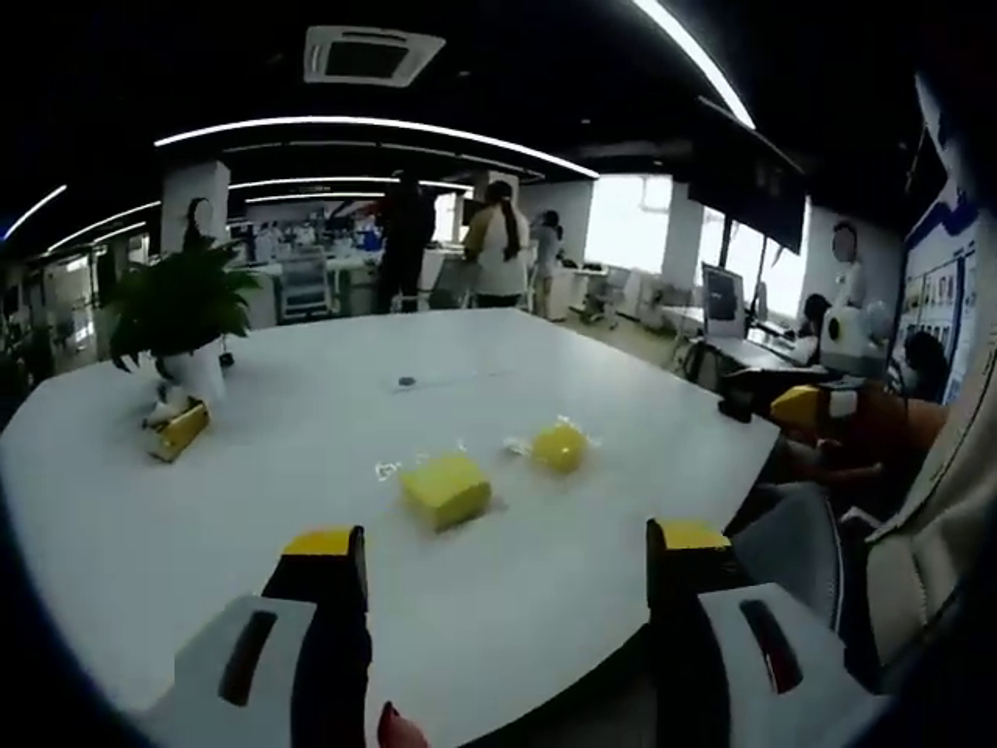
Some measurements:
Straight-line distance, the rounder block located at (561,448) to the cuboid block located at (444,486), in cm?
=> 18.1cm
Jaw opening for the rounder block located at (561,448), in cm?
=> 7.5cm
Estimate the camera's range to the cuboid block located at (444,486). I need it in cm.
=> 35.0cm
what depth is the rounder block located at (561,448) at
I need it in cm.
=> 45.4cm
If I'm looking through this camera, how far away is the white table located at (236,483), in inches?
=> 12.5in
